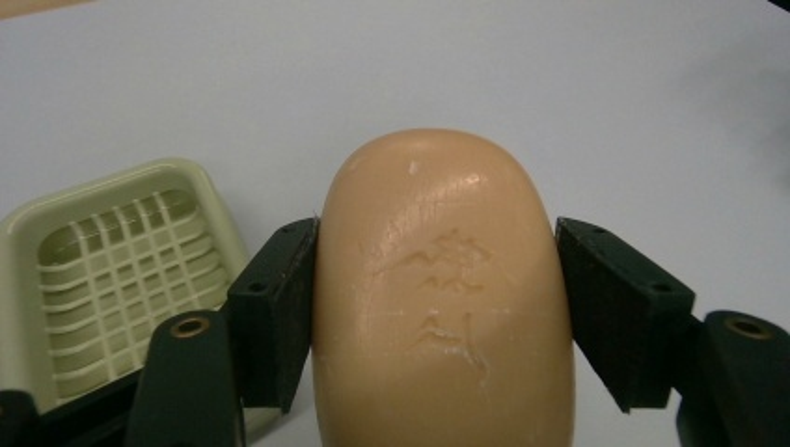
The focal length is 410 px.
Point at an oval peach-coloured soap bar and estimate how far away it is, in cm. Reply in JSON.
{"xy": [442, 354], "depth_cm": 7.3}
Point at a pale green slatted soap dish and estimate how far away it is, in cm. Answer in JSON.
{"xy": [123, 254], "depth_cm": 18.1}
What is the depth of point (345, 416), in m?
0.074
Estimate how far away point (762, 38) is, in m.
0.334
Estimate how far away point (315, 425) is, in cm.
16.3
